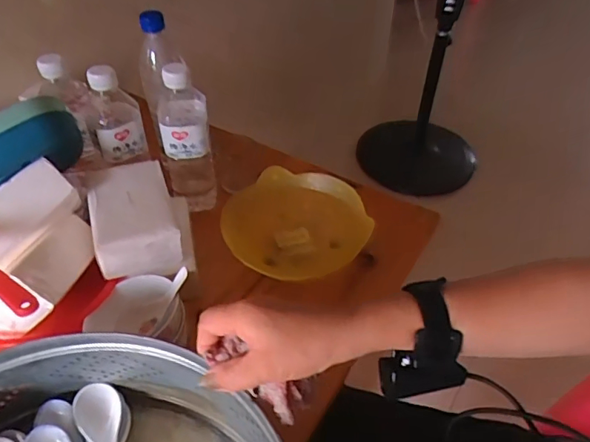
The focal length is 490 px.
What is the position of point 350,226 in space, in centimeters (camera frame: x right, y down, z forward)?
(7.3, 0.7, 63.8)

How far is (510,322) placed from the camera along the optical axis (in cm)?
38.9

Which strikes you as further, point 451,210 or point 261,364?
point 451,210

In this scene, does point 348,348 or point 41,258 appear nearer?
point 348,348

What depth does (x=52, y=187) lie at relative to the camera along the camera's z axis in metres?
0.535

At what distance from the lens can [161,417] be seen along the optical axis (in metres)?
0.494

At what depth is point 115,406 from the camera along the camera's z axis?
18.74 inches

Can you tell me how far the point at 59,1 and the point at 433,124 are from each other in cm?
113.8

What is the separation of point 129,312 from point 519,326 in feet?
1.277

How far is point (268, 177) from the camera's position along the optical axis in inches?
26.10

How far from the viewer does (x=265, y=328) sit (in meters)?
0.372

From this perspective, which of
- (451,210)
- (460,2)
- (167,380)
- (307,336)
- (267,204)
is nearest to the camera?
(307,336)

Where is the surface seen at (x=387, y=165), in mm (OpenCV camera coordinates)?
(324, -197, 1709)

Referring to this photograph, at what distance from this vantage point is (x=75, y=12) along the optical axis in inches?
33.53

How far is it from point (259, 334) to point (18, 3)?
810 millimetres

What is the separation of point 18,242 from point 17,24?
21.46 inches

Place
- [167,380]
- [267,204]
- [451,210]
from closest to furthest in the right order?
[167,380], [267,204], [451,210]

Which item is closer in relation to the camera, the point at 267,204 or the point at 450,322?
the point at 450,322

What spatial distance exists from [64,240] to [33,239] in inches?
1.50

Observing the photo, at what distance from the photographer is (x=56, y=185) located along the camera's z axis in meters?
0.536

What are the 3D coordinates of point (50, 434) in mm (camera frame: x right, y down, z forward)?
(-223, 194, 443)

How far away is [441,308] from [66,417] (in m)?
0.368

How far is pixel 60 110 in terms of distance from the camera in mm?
546
